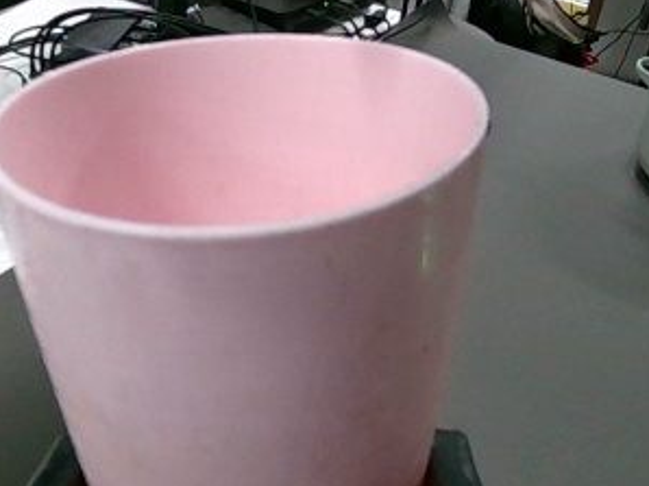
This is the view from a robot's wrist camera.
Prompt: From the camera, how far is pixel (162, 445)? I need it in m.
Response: 0.108m or so.

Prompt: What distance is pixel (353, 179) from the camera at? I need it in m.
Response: 0.150m from the camera.

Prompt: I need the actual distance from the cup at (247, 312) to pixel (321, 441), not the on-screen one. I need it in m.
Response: About 0.025m, straight-line.

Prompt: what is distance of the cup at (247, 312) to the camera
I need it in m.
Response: Roughly 0.092m.

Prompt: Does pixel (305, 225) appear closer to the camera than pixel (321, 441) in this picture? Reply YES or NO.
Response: YES

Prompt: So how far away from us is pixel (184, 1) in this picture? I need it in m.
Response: About 1.078m from the camera.

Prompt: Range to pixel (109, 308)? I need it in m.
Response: 0.096m.

